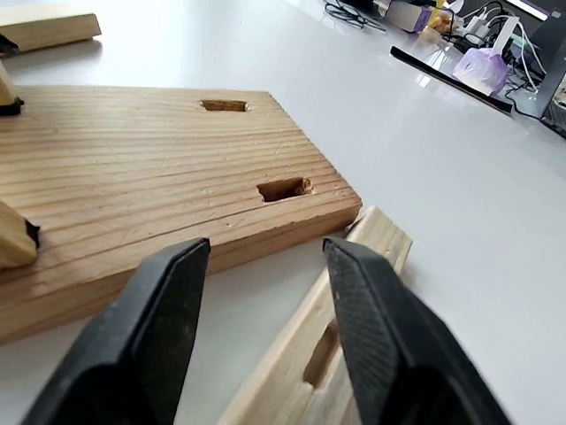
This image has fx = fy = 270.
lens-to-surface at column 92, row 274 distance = 9.6 centimetres
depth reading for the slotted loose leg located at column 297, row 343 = 11.1 centimetres
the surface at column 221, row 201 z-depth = 13.3 centimetres
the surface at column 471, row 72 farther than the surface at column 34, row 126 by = 40.4 centimetres
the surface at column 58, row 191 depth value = 11.1 centimetres
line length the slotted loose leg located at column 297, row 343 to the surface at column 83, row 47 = 28.8 centimetres
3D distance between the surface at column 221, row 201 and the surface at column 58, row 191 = 6.7 centimetres
